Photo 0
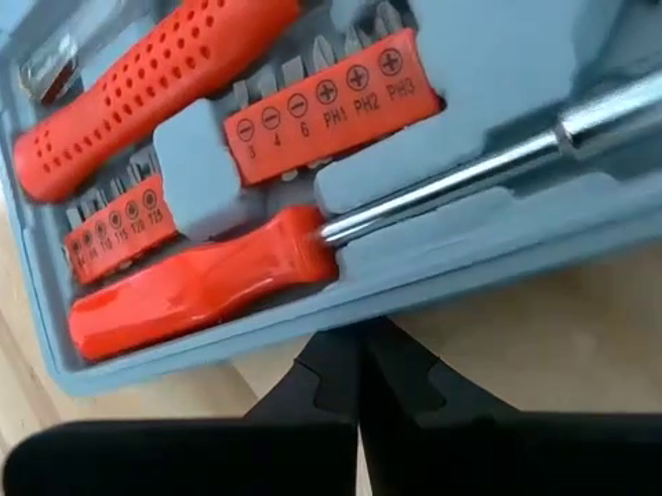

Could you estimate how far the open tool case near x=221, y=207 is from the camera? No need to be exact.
103 millimetres
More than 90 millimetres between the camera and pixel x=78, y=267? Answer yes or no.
Yes
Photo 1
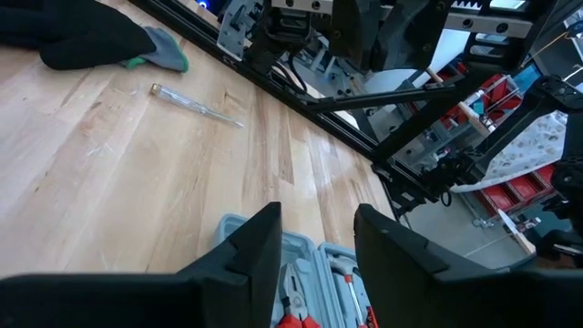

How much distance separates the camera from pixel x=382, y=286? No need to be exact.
79 millimetres
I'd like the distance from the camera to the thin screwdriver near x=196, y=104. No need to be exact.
393 millimetres
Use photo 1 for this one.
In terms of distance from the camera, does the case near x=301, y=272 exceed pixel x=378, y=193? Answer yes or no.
No
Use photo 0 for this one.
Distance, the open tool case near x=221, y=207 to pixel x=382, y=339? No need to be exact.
48 millimetres
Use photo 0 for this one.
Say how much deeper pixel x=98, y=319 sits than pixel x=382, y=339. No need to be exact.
32 millimetres
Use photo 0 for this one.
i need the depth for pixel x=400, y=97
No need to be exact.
86 millimetres
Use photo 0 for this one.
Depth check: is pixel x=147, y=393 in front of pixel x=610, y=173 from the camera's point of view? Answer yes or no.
No
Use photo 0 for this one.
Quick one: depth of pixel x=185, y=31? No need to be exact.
102 millimetres
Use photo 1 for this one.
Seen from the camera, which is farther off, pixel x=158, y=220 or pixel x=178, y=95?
Pixel x=178, y=95
